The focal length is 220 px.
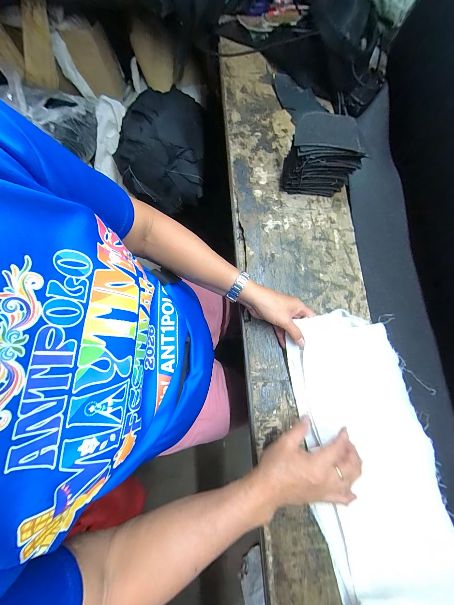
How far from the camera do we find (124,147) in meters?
0.74

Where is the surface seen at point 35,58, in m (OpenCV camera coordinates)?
(-0.689, -0.878, 0.783)

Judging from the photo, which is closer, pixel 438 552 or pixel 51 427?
pixel 51 427

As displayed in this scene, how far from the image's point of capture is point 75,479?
0.16m

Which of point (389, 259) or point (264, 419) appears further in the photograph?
point (389, 259)

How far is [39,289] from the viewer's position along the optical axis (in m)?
0.15

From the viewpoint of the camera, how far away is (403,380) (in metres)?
0.38

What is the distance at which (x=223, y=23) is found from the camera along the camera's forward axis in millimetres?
610

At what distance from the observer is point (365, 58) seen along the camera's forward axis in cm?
46.3

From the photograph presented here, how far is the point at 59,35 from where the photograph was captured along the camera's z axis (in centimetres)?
79.8

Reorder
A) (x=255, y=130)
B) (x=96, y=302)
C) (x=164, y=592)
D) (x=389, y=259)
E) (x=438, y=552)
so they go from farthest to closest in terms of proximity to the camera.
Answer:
(x=255, y=130) > (x=389, y=259) > (x=438, y=552) > (x=164, y=592) > (x=96, y=302)

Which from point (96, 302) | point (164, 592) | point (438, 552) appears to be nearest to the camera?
point (96, 302)

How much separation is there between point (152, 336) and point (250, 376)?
0.21 m

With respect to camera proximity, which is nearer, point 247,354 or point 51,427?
point 51,427

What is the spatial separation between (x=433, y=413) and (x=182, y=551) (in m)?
0.44

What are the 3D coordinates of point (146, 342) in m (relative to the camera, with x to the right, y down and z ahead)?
(-0.088, 0.043, 0.237)

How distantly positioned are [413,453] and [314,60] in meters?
0.82

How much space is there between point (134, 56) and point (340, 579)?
179.5cm

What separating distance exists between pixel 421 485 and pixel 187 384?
39.8 cm

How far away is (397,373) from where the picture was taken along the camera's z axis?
1.264 ft

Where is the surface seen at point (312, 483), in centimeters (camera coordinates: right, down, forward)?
(10.9, 23.0, 27.6)

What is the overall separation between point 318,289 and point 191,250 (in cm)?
25.7

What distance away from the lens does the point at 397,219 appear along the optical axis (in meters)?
0.45
